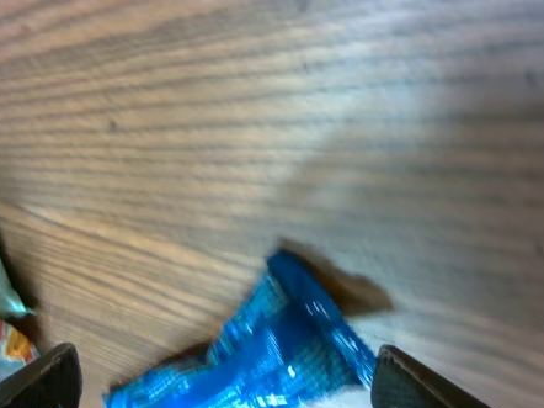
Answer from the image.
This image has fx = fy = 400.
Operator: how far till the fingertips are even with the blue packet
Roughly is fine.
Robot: Roughly 5 cm.
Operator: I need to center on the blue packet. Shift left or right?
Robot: Right.
